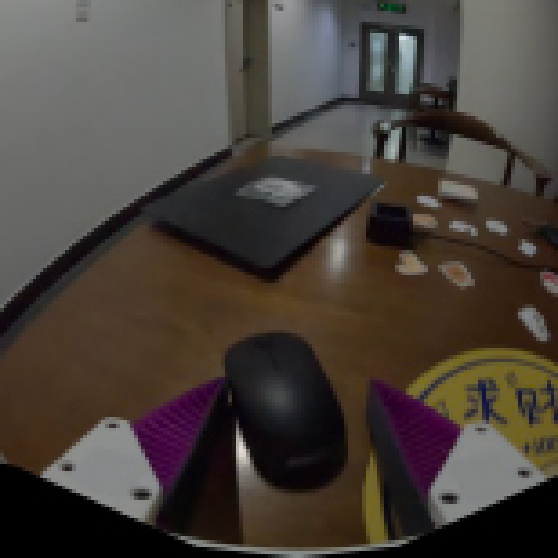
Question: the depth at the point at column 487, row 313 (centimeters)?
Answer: Approx. 25.2 centimeters

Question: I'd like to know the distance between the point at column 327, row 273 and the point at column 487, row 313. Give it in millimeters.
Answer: Approx. 164 millimeters

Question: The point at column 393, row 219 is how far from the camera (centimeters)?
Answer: Approx. 33.3 centimeters

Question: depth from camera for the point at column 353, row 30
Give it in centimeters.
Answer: Approx. 502.9 centimeters

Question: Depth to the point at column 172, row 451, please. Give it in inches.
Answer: Approx. 3.5 inches

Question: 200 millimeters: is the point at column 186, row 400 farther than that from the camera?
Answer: No

